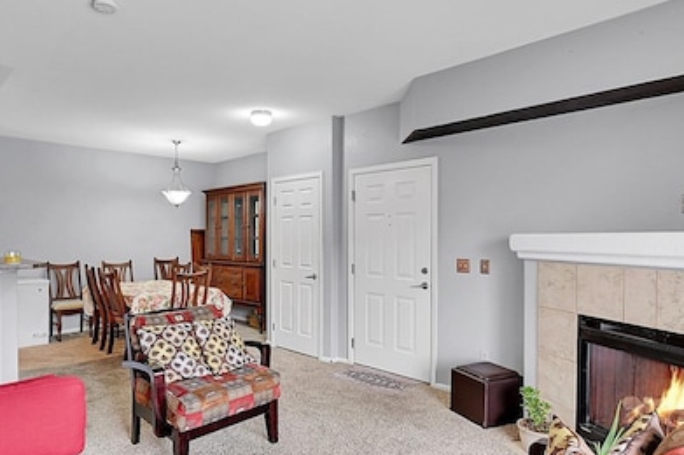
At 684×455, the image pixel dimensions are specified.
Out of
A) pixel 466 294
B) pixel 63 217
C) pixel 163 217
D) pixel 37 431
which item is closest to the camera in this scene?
pixel 37 431

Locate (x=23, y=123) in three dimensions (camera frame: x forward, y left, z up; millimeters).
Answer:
(4882, 3505, 1140)

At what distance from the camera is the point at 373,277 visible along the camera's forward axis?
15.2ft

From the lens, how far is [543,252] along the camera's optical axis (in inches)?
127

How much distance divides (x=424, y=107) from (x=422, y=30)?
0.89 m

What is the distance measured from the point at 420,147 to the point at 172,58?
2.17 metres

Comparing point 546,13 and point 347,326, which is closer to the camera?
point 546,13

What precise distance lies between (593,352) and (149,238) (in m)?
5.99

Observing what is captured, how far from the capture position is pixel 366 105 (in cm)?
449

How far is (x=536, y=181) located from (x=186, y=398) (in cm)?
280

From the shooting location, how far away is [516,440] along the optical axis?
10.2 feet

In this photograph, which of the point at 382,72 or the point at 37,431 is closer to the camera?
the point at 37,431

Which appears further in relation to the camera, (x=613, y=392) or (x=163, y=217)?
(x=163, y=217)

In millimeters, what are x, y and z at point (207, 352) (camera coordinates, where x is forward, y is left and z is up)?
(2921, 875, -806)

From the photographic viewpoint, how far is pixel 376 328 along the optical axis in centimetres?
460

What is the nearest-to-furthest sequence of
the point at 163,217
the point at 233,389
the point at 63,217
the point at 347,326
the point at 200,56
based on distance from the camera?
the point at 233,389 < the point at 200,56 < the point at 347,326 < the point at 63,217 < the point at 163,217

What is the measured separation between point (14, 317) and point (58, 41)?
193 cm

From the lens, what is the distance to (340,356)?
4877mm

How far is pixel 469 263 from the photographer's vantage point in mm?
3950

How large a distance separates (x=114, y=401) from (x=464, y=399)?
2.65 m

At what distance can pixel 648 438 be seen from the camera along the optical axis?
1.30 metres

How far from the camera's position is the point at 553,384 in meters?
3.19

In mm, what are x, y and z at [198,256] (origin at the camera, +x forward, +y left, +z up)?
(7464, 2366, -478)
